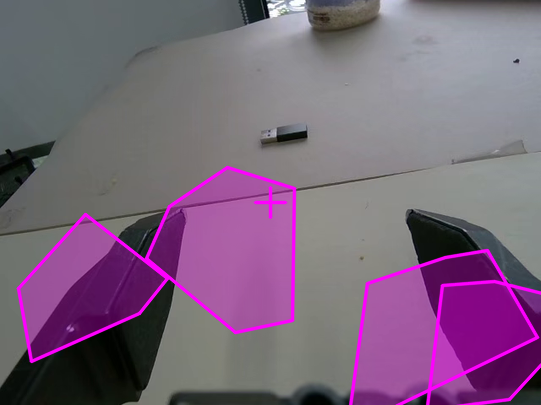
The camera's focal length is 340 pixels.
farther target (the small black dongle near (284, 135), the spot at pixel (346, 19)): The spot at pixel (346, 19).
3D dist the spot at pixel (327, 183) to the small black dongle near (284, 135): 65 millimeters.
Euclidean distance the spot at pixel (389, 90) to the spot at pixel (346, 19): 165 millimeters.
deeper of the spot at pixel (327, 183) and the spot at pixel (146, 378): The spot at pixel (327, 183).
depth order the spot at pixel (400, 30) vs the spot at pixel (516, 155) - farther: The spot at pixel (400, 30).
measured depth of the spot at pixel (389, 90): 264 millimeters.
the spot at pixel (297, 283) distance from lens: 153 millimeters.
